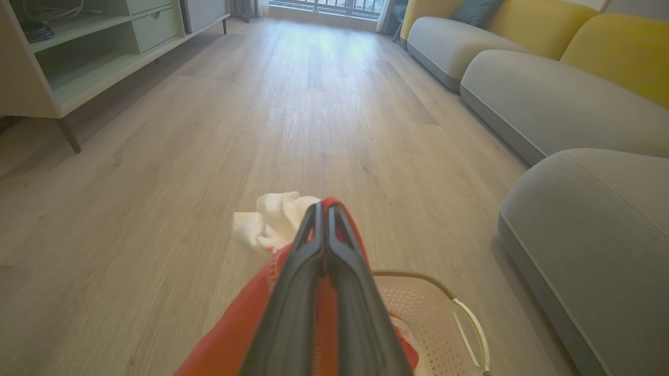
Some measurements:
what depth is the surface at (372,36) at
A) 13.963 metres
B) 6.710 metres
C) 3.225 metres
C
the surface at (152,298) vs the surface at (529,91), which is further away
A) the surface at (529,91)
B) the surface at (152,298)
A
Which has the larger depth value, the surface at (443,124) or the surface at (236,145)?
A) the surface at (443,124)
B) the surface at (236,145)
A
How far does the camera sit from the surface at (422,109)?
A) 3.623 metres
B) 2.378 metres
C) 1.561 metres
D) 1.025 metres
C
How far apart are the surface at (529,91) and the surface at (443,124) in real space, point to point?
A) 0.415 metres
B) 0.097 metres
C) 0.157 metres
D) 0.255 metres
A
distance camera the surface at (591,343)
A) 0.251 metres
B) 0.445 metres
B
